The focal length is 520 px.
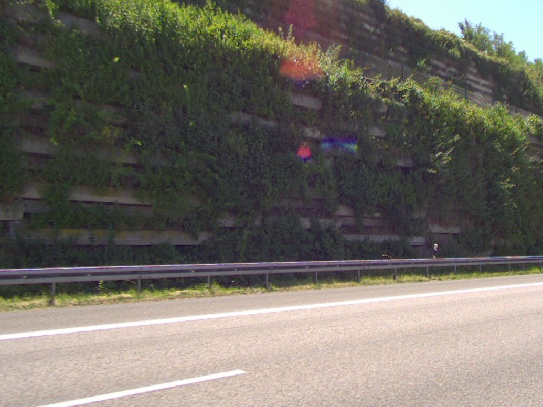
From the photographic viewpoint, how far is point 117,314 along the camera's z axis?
10.0 meters

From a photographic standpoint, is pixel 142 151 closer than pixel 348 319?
No

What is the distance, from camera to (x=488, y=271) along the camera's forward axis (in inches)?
884

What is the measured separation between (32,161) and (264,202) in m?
7.38

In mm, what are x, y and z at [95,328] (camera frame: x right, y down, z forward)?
(-2820, 1949, 8471)

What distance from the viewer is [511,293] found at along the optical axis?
14.0m

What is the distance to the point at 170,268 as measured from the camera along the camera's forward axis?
43.7ft

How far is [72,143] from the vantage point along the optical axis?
50.9 ft

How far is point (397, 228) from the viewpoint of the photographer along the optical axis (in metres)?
23.7

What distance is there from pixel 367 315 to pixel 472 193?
19257mm

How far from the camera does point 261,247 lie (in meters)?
18.7

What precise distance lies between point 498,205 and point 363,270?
12.3 meters

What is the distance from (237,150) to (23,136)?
6.79m

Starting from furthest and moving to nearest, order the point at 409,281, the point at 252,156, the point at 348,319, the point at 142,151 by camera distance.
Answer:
the point at 252,156
the point at 409,281
the point at 142,151
the point at 348,319

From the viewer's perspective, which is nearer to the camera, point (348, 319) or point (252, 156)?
point (348, 319)

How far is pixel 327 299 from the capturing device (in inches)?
498

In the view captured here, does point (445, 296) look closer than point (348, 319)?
No

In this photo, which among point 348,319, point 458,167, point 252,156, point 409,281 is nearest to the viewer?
point 348,319

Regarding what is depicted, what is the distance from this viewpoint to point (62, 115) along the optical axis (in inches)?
601

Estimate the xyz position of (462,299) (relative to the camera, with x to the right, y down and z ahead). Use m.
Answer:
(4.85, 2.32, 12.79)

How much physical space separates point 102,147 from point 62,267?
13.4 feet

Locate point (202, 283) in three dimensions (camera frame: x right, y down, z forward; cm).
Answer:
(-211, 237, 1602)

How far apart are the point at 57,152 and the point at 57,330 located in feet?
25.5
